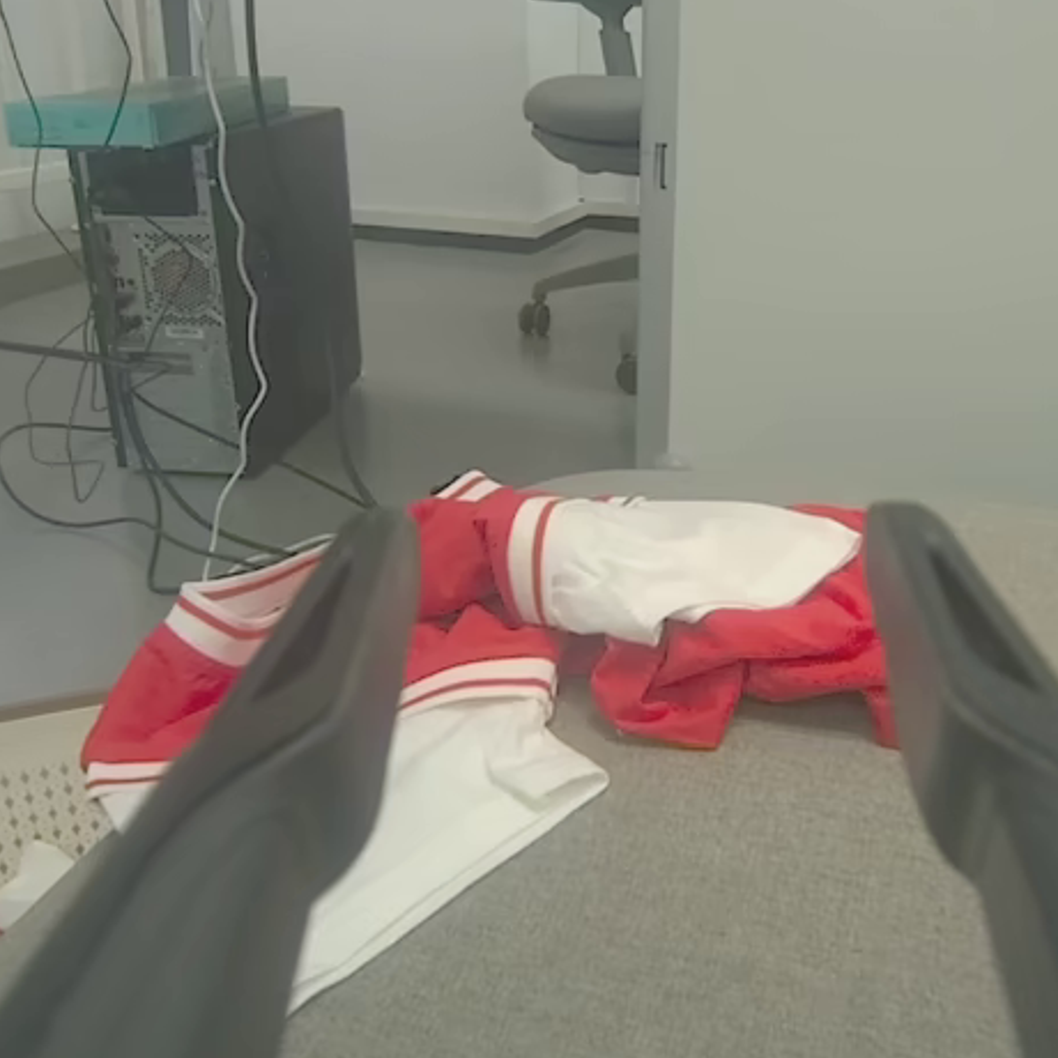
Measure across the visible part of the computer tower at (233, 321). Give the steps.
Actual size ~ 45.0 cm
Opposite edges: (205, 139), (256, 471)
Apparent size = sqrt((256 - 205)**2 + (471 - 139)**2) = 336 px
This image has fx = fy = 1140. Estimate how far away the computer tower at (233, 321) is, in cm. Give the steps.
Distance from the camera = focal length * actual size / apparent size = 1140 * 45.0 / 336 = 152.7 cm
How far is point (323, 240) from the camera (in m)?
1.77
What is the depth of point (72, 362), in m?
2.05
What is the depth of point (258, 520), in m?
1.45
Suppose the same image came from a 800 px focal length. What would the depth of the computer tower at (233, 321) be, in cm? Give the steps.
Distance from the camera = focal length * actual size / apparent size = 800 * 45.0 / 336 = 107.1 cm
